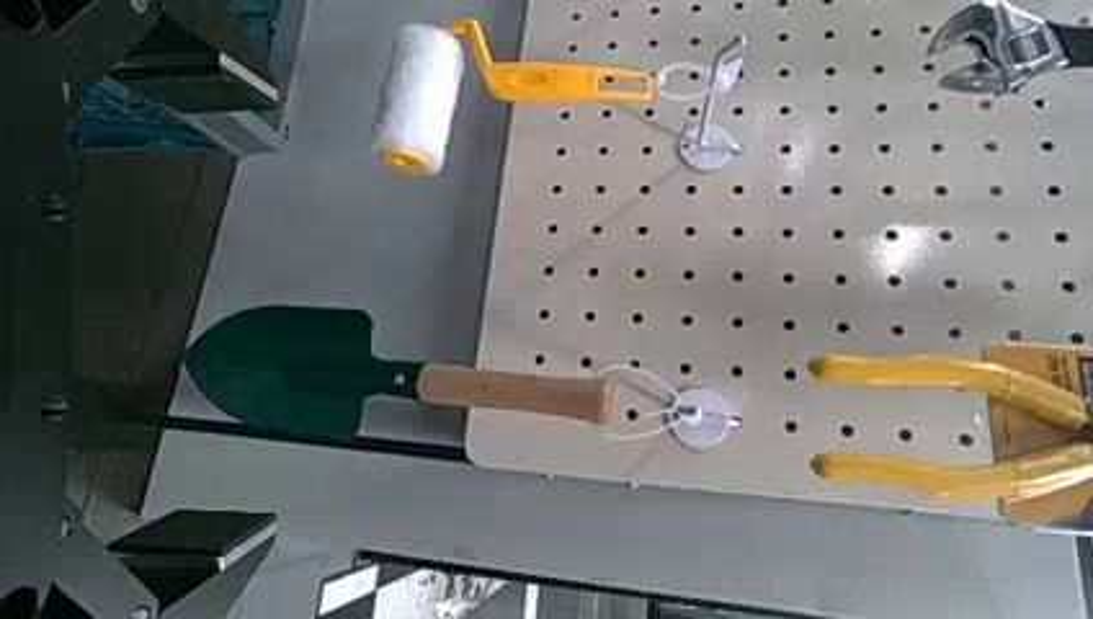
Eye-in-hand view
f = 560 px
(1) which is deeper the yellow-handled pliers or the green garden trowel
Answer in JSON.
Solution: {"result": "green garden trowel"}
